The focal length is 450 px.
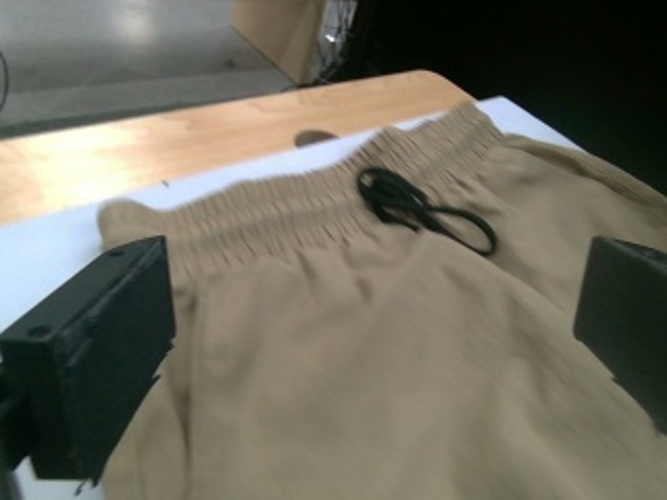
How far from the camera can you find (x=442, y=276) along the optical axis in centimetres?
28.1

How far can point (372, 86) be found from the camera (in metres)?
0.494

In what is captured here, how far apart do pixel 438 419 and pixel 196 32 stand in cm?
213.6

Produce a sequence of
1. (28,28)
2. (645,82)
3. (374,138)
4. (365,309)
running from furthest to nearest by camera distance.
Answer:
(28,28) > (645,82) > (374,138) > (365,309)

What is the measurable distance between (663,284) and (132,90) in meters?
1.755

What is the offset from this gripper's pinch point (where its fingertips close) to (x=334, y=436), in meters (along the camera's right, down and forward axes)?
(-0.008, 0.081, 0.088)

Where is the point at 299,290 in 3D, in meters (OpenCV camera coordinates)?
(-0.019, 0.022, 0.251)

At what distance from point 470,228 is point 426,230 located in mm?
45

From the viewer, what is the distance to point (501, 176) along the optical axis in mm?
388

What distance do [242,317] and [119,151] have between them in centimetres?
17.5

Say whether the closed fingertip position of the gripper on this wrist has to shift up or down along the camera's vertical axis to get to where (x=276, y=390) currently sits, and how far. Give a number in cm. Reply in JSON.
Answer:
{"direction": "down", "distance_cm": 6.3}

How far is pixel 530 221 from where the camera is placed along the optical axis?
1.150 ft

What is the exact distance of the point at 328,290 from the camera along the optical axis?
255mm

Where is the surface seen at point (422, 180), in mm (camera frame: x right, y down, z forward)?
(69, -55, 355)

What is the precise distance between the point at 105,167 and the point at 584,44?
2.955ft

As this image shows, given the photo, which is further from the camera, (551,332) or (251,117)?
(251,117)

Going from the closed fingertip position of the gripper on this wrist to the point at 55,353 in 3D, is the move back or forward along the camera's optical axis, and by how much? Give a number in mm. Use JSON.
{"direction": "back", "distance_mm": 54}

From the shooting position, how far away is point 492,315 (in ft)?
0.890

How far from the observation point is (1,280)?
0.689 feet

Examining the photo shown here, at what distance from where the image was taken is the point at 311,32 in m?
1.699

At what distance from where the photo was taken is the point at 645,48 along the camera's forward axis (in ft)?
2.512

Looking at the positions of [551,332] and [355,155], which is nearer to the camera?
[551,332]

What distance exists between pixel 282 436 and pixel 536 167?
0.337m

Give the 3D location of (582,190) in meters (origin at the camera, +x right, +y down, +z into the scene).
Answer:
(0.215, -0.051, 0.392)

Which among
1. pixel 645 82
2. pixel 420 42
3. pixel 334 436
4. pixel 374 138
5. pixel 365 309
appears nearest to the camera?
pixel 334 436

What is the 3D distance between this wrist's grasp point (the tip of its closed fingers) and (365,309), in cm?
14.5
